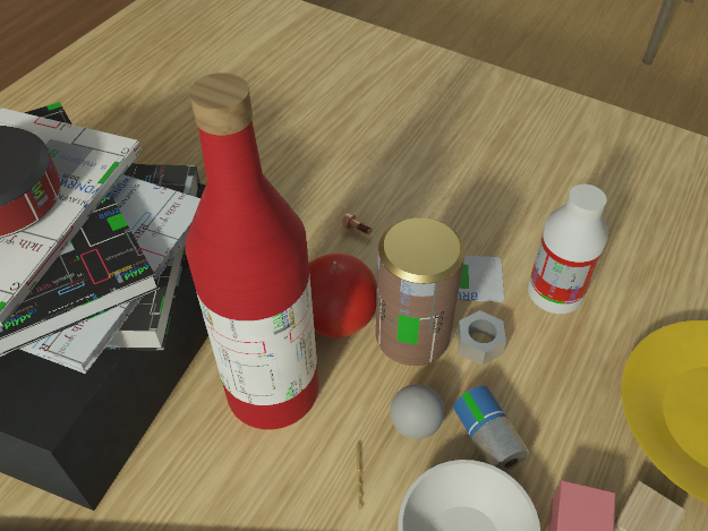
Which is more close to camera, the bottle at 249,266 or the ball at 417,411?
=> the bottle
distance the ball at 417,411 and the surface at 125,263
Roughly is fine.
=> 237 mm
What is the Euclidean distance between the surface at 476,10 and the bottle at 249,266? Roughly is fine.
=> 1852 mm
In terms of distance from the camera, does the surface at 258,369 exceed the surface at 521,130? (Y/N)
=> N
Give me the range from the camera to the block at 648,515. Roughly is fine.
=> 513 mm
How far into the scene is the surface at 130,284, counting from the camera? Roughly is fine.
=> 492 mm
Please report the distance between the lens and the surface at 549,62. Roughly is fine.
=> 1924 mm
